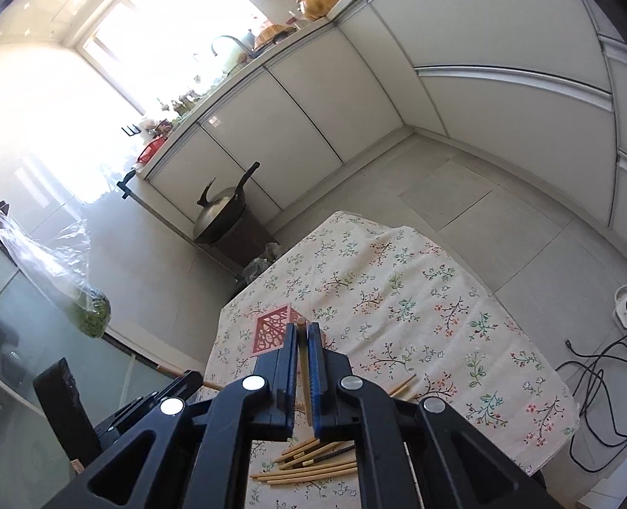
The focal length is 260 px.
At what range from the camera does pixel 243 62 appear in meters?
1.206

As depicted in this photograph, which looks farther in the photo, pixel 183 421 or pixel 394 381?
pixel 394 381

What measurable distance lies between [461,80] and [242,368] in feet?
3.146

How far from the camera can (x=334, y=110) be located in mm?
1124

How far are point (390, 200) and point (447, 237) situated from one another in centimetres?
35.0

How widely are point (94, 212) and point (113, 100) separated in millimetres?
1142

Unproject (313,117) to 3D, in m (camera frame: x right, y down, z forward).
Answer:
(0.005, -0.651, 1.128)

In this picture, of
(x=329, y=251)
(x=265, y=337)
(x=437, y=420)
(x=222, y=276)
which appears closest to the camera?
(x=437, y=420)

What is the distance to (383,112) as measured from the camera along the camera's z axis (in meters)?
1.160

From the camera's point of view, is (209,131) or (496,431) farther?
(209,131)

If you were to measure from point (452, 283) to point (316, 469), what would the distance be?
33.7cm

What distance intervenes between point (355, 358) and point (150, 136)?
1808 mm

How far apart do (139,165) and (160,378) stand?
3.656 ft

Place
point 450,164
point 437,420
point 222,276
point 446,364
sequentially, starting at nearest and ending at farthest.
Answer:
point 437,420 → point 446,364 → point 450,164 → point 222,276

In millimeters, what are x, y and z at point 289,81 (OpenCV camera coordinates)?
(-102, -789, 1009)

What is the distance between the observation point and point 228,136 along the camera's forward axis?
3.622 ft

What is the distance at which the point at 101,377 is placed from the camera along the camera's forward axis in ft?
1.247

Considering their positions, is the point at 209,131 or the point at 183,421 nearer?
the point at 183,421

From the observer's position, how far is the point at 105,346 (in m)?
0.439

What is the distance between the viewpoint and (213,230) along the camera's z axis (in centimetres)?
102.2

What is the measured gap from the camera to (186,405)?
0.061 meters

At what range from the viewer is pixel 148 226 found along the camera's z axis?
3.199 ft

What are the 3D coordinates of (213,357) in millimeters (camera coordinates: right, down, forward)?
(-255, 261, 601)
